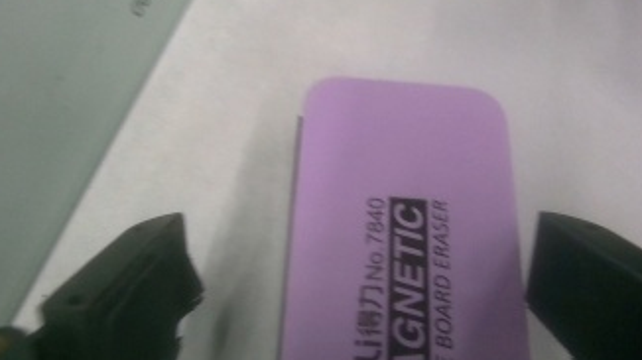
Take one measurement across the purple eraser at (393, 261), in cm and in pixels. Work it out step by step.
True size: about 4.9 cm
Edges: (290, 261), (518, 261)
Apparent size = 518 - 290 = 228 px
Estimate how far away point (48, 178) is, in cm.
11.2
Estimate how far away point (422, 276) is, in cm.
9.0
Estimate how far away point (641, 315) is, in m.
0.06
